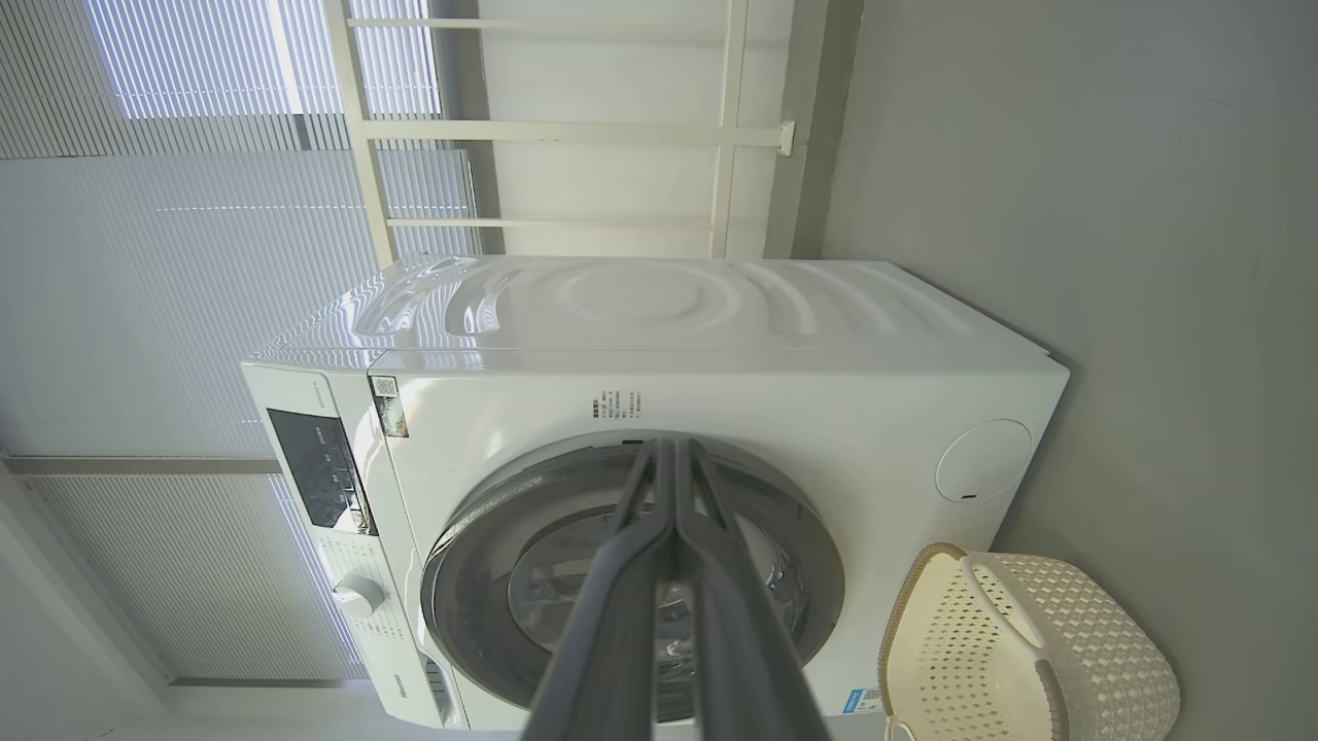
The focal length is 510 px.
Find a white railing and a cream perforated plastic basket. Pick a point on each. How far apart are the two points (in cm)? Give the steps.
White railing: at (721, 135), depth ≈ 103.9 cm
Cream perforated plastic basket: at (1032, 610), depth ≈ 40.4 cm
Offset across the image ≈ 69.8 cm
Depth offset = 103.9 - 40.4 = 63.5 cm
Straight-line distance = √(offset across the image² + depth offset²) = √(69.8² + 63.5²) = 94.4 cm
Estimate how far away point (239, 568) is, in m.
1.65
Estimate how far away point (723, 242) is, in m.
1.13
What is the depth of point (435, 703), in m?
0.66
